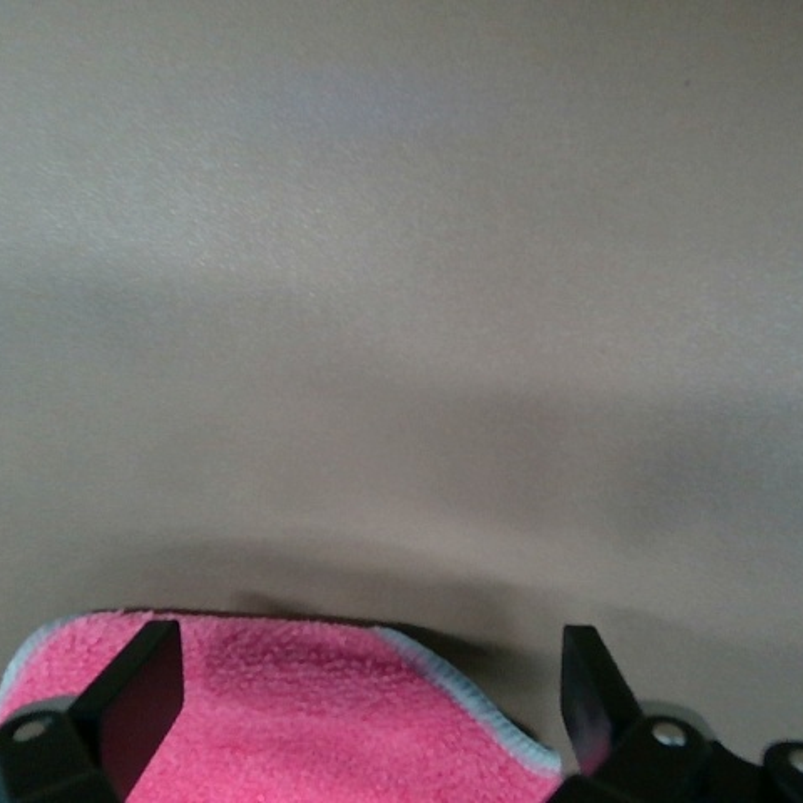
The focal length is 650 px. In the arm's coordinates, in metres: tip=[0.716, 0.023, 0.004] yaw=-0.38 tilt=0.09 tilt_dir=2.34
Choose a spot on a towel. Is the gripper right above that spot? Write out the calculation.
Towel: pixel (310, 711)
Spot straight below the gripper: (378, 639)
Offset right in the picture ≈ -0.016 m
Offset up in the picture ≈ -0.018 m
Picture right, in the arm's axes = (cos(yaw), sin(yaw)) = (cos(-0.38), sin(-0.38)) = (0.929, -0.371)
Picture up, in the arm's axes = (-sin(yaw), cos(yaw)) = (0.371, 0.929)
Move = offset right × picture right + offset up × picture up = -0.016 × (0.929, -0.371) + (-0.018) × (0.371, 0.929) = (-0.022, -0.011) m
New position = tip + move = (0.716, 0.023) + (-0.022, -0.011) = (0.694, 0.012) m
Length of the move = √((-0.022)² + (-0.011)²) = 0.025 m
Lined up (within 0.02 m)? 0.025 ≥ 0.02, so no
